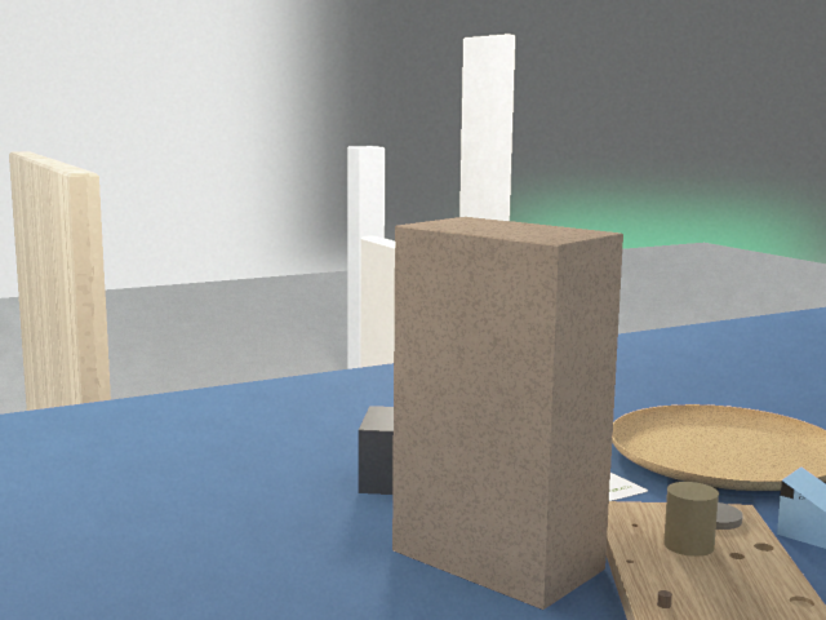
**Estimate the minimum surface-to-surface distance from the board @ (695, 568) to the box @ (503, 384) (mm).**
4

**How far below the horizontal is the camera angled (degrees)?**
12

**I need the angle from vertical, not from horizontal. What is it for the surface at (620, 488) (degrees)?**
90

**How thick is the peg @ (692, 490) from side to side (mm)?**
37

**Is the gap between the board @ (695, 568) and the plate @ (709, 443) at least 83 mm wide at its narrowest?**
no

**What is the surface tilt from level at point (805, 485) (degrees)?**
25

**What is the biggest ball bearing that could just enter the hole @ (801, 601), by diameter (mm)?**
16

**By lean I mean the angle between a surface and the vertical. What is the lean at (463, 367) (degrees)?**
0

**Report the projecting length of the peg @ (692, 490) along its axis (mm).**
43

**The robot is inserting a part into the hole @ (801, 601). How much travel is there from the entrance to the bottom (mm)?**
3

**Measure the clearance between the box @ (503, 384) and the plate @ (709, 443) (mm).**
178

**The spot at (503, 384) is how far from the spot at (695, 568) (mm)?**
197

